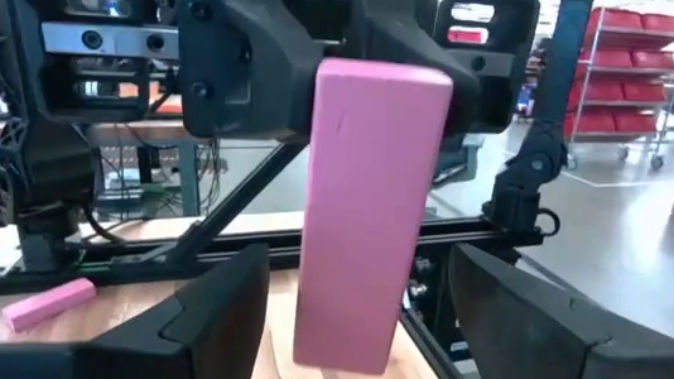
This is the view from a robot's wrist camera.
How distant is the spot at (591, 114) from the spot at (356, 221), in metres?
Roughly 4.96 m.
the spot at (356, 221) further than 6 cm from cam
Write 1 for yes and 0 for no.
1
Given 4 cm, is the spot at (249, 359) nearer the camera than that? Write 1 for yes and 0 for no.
0
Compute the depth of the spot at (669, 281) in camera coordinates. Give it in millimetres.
2290 mm, roughly.
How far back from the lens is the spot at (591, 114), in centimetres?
Around 423 cm.
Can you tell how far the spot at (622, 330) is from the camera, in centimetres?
Maybe 6 cm.
